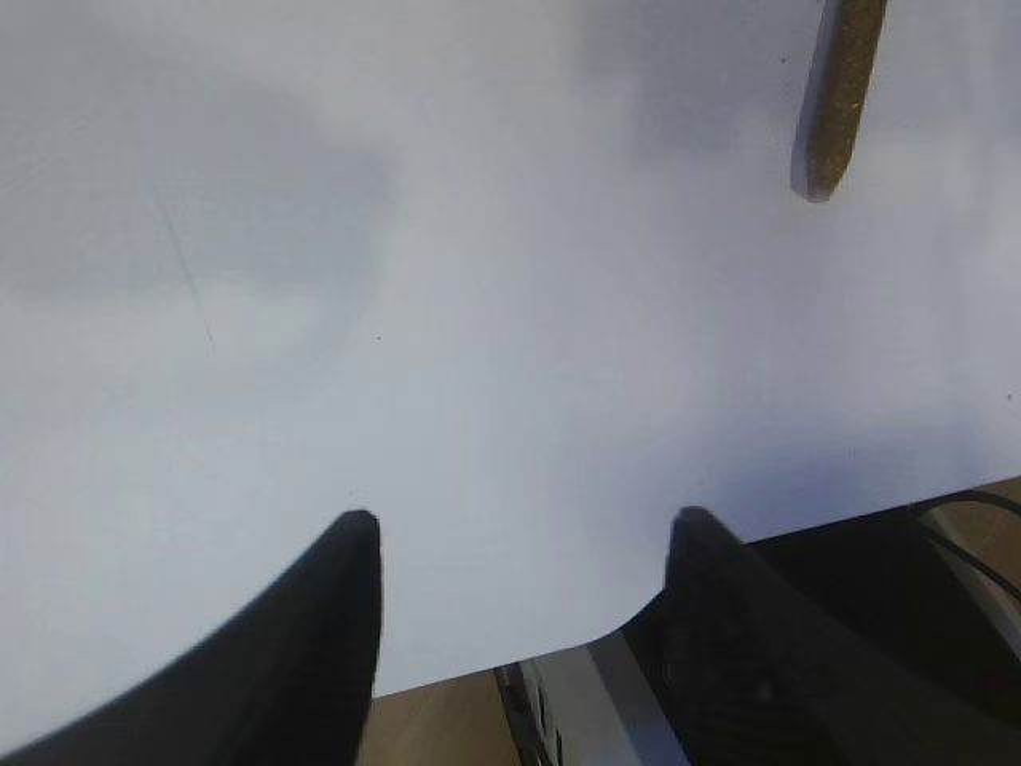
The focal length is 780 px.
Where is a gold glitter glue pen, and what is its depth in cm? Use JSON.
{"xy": [855, 27], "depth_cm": 25.2}
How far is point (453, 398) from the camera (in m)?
0.28
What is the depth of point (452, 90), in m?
0.25
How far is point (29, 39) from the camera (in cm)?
23.6
